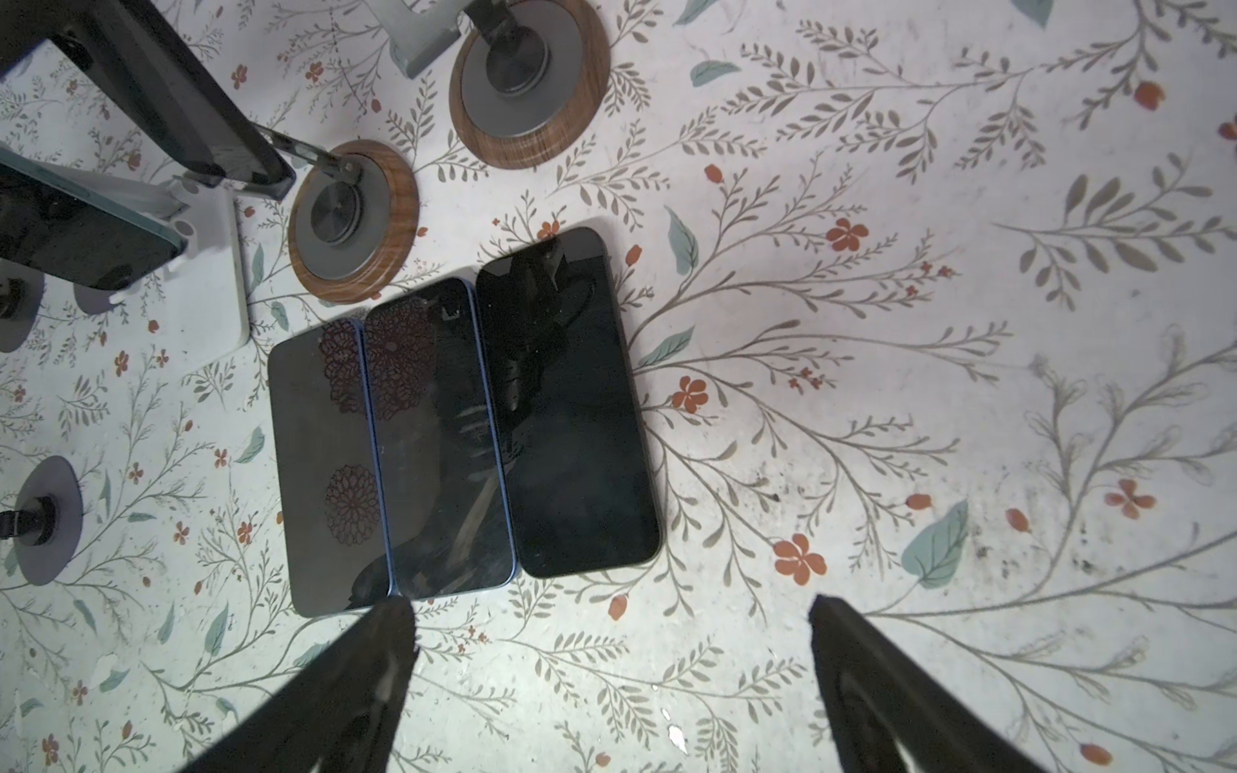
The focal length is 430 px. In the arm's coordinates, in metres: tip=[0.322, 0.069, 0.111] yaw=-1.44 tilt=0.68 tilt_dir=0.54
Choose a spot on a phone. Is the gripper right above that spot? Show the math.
Phone: pixel (582, 503)
Going straight down, the gripper lands at: (681, 532)
Error right in the picture ≈ -0.043 m
Error up in the picture ≈ 0.012 m
Picture right, in the arm's axes = (cos(yaw), sin(yaw)) = (cos(-1.44), sin(-1.44)) = (0.130, -0.991)
Picture up, in the arm's axes = (-sin(yaw), cos(yaw)) = (0.991, 0.130)
Move = error right × picture right + error up × picture up = -0.043 × (0.130, -0.991) + 0.012 × (0.991, 0.130) = (0.006, 0.044) m
Goal = tip + move = (0.322, 0.069) + (0.006, 0.044) = (0.328, 0.113) m
Distance to move = √(0.006² + 0.044²) = 0.044 m
Lined up (within 0.02 m)? 0.044 ≥ 0.02, so no
